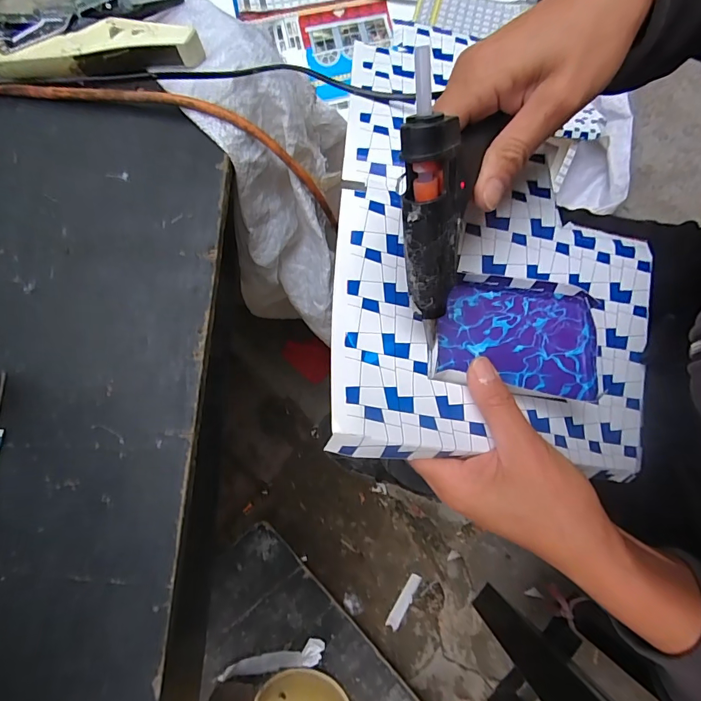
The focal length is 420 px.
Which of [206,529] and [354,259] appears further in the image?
[206,529]

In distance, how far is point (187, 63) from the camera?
0.338 metres

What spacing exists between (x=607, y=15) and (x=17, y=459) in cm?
43.7

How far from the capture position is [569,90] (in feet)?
0.669

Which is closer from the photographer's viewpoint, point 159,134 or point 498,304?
point 498,304

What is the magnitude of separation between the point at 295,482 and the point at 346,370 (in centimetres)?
61.7

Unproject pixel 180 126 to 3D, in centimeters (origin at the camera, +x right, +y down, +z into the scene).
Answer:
(-13.6, -18.0, 33.4)

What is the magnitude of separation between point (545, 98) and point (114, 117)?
0.325 metres

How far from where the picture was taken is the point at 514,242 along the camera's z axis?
11.55 inches

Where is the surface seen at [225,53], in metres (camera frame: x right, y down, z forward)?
(-0.102, -0.243, 0.341)

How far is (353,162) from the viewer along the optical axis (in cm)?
28.8

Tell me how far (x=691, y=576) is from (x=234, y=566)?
702 millimetres

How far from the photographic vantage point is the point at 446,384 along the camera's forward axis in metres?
0.258

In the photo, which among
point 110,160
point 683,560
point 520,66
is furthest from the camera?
point 110,160

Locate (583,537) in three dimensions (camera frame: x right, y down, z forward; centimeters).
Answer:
(12.1, 9.7, 21.7)

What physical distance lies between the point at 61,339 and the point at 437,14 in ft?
3.329

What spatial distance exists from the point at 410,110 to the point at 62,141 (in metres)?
0.278

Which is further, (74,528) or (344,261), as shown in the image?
(74,528)

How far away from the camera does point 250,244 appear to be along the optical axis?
39.7 centimetres

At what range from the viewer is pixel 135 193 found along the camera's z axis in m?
0.323

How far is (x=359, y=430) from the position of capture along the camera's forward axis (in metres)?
0.214

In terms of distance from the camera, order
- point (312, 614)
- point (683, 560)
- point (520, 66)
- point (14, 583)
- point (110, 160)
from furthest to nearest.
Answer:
point (312, 614)
point (110, 160)
point (14, 583)
point (683, 560)
point (520, 66)

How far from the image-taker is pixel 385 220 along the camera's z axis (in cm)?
27.4
